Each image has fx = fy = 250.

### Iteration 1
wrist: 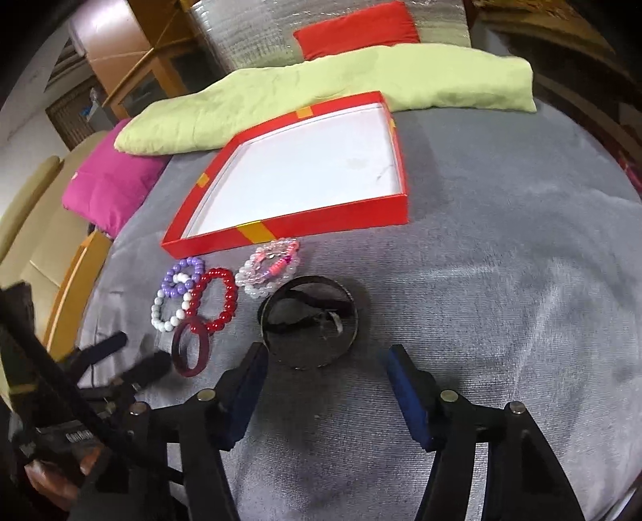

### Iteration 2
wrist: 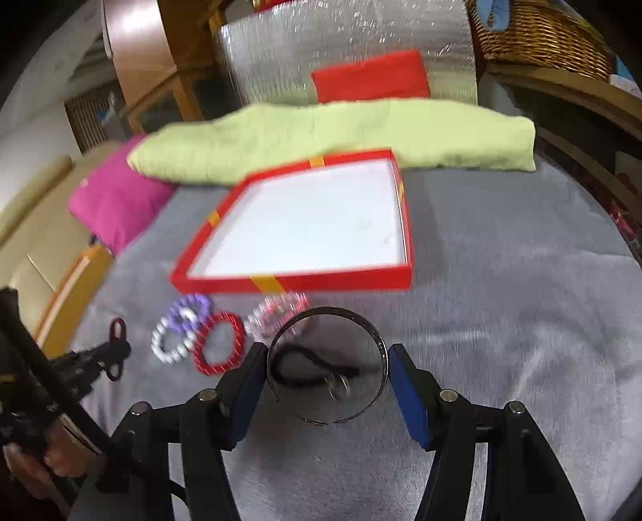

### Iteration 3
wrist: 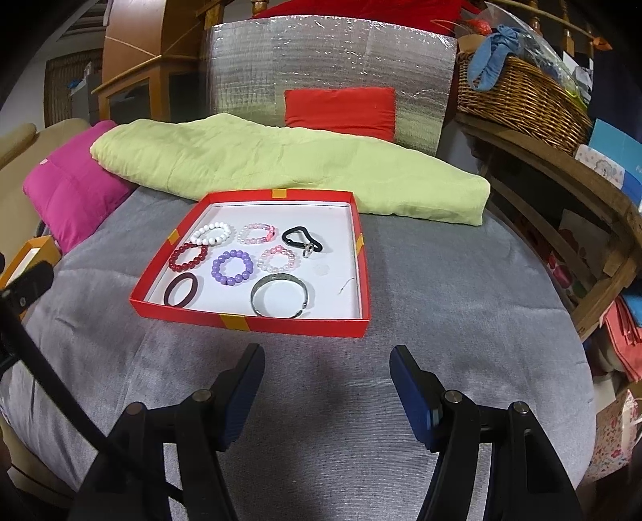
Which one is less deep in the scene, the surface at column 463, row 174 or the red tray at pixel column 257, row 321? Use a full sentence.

Between the surface at column 463, row 174 and the red tray at pixel column 257, row 321, the one that comes first in depth is the red tray at pixel column 257, row 321.

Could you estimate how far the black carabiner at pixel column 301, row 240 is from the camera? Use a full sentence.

The range from the camera to the black carabiner at pixel column 301, row 240 is 33.9 cm.

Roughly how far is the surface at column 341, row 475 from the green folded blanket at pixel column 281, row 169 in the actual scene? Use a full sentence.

The green folded blanket at pixel column 281, row 169 lies at a distance from the surface at column 341, row 475 of about 45.1 cm.

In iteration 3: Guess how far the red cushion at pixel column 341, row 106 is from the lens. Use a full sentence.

The red cushion at pixel column 341, row 106 lies at roughly 71.4 cm from the camera.

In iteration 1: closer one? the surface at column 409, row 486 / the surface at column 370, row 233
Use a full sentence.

Weighing the surface at column 409, row 486 against the surface at column 370, row 233 for camera distance, the nearer is the surface at column 409, row 486.

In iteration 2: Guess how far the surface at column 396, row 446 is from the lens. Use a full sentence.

The surface at column 396, row 446 has a depth from the camera of 12.4 cm.

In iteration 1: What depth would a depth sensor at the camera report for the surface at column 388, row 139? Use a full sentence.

The camera sees the surface at column 388, row 139 at a depth of 24.6 cm.

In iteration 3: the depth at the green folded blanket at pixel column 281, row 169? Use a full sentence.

The camera is separated from the green folded blanket at pixel column 281, row 169 by 41.0 cm.

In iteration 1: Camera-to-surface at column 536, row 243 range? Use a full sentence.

The picture puts the surface at column 536, row 243 at a depth of 13.5 cm.

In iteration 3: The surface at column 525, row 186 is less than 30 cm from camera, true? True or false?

False

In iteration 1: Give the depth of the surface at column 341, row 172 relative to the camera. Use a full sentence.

The depth of the surface at column 341, row 172 is 23.5 cm.

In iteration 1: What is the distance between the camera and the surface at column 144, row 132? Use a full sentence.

The range from the camera to the surface at column 144, row 132 is 36.0 cm.

